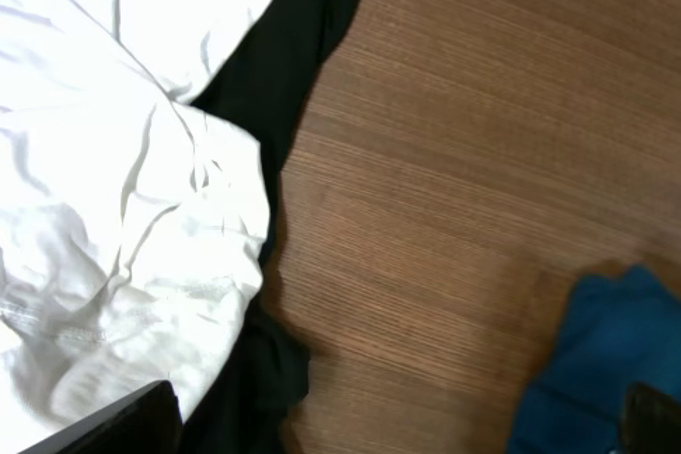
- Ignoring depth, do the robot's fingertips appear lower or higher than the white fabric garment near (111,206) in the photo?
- lower
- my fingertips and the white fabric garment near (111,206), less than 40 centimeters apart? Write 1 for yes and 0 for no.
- 1
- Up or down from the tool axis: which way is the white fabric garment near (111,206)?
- down
